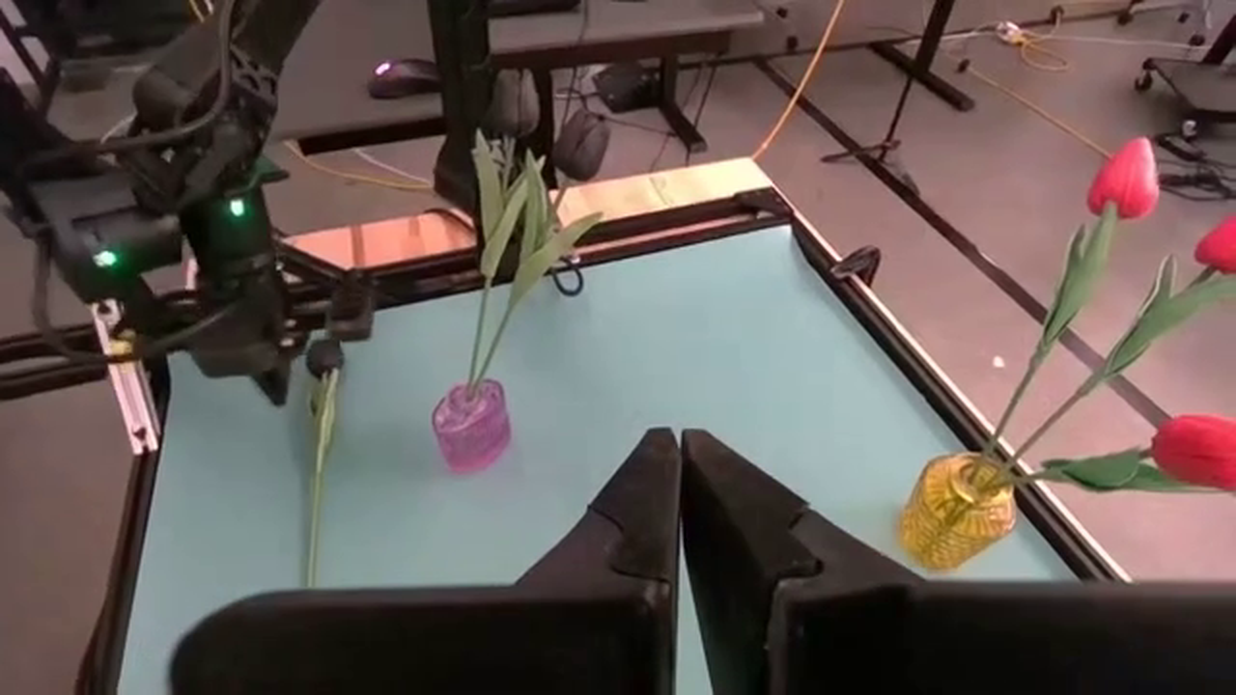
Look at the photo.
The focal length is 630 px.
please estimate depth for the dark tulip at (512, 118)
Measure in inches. 24.1 inches
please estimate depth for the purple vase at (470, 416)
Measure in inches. 21.1 inches
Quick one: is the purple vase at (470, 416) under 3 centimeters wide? no
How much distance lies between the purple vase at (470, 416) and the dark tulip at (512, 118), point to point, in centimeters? 29.4 centimeters
